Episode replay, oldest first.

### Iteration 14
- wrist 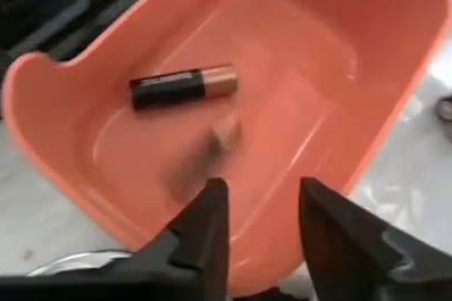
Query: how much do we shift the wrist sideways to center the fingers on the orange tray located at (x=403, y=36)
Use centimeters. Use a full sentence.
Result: The off-center distance of the orange tray located at (x=403, y=36) from the gripper centerline is 7.0 cm to the right.
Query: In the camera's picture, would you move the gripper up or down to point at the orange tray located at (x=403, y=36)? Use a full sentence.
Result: In the wrist camera image, pointing straight at the orange tray located at (x=403, y=36) requires the gripper to move up.

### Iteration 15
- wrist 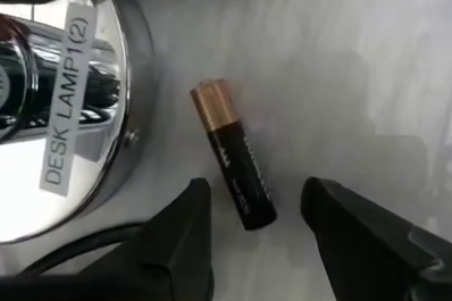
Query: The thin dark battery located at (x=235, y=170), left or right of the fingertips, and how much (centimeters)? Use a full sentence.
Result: The arm's lateral step to align the jaws with the thin dark battery located at (x=235, y=170) is 0.9 cm to the left.

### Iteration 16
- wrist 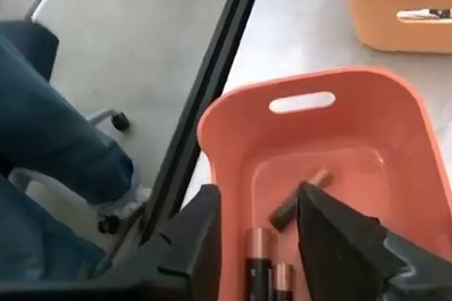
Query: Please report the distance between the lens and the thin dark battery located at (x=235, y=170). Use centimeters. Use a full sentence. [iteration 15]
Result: The range from the camera to the thin dark battery located at (x=235, y=170) is 10.5 cm.
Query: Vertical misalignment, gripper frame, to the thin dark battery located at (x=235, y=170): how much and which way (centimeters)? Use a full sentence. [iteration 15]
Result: For the arm to point straight at the thin dark battery located at (x=235, y=170), its up/down shift in the gripper's own frame is 1.0 cm up.
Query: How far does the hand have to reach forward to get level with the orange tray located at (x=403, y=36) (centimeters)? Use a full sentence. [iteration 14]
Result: Ignoring sideways offset, the orange tray located at (x=403, y=36) is ahead of the fingertips along the approach axis by 8.3 cm.
